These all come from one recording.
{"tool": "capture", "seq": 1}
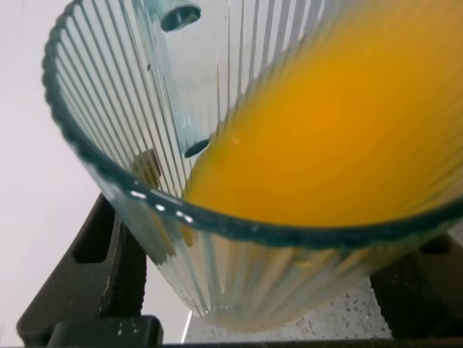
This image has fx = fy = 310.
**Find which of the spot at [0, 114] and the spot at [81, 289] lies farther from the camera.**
the spot at [0, 114]

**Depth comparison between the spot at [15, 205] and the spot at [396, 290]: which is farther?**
the spot at [15, 205]

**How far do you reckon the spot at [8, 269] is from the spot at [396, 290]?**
37.5 centimeters

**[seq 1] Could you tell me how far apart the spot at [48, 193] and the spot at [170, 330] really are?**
24.5 centimeters

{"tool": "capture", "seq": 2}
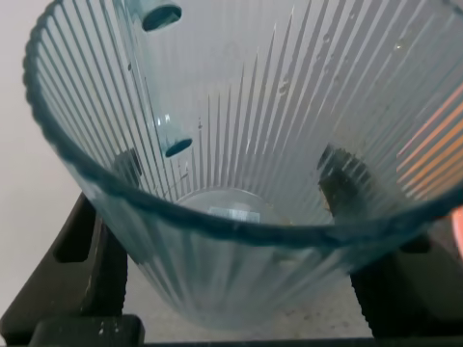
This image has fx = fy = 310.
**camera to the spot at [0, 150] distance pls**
29.1 centimeters

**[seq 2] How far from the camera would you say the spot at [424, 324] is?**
7.2 centimeters

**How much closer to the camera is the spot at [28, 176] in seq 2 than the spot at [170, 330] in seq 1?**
12.5 centimeters

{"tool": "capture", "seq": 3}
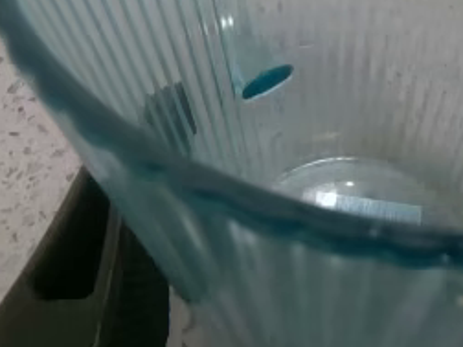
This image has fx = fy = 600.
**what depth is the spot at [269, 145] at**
14.9 centimeters

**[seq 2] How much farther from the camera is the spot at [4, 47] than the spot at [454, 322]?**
23.5 centimeters

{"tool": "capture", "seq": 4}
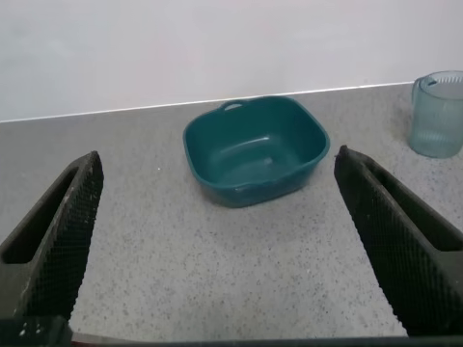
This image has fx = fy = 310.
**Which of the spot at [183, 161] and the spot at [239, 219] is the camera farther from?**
the spot at [183, 161]

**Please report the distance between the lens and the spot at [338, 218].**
46.6 centimeters

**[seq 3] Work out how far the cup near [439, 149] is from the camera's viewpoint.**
13.9 centimeters

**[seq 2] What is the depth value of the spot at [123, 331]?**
6.0 centimeters

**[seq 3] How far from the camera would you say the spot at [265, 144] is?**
14.9 centimeters

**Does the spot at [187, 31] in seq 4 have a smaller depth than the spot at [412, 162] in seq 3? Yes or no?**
no

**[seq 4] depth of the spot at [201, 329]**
37.3 centimeters

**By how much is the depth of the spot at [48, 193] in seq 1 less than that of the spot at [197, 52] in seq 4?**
37.1 centimeters

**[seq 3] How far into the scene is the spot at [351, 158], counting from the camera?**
15.7 centimeters

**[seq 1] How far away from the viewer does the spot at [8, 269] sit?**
32.1 centimeters

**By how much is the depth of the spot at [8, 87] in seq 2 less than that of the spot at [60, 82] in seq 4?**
47.8 centimeters

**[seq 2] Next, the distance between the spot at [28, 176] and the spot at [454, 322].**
34.0 centimeters

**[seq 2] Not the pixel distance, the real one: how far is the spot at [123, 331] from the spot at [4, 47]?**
36.6 centimeters

